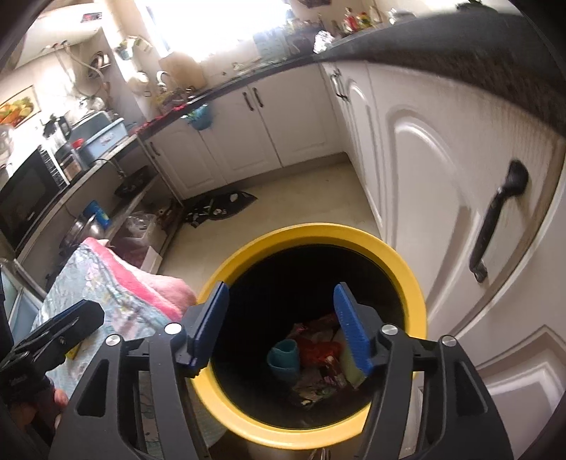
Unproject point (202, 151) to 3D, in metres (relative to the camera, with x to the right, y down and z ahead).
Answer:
(-0.527, -0.537, 1.316)

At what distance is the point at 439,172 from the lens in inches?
7.87

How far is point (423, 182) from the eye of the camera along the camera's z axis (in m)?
0.259

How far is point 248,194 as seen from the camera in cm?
148.7

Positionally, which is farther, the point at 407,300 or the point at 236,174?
the point at 236,174

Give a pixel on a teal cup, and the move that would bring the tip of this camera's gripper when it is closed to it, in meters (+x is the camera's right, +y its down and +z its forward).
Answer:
[283, 357], offset (0.003, 0.149, 0.154)

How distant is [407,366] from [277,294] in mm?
302

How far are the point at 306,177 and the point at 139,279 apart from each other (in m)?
1.232

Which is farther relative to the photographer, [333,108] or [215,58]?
[215,58]

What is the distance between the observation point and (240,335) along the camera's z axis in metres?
0.295

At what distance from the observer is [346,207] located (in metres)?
1.062

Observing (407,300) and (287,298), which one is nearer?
(407,300)

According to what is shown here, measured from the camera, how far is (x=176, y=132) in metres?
1.202

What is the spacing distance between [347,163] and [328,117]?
1.109 feet

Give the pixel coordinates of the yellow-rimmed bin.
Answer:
[417,283]

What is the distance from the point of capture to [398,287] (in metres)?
0.201

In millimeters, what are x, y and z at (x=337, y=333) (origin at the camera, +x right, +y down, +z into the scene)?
(111, 199, 385)

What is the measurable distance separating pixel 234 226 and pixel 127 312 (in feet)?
3.520

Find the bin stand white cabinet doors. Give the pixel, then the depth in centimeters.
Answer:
(425,177), 24.9 centimeters

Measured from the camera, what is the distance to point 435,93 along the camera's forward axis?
14.3 centimetres
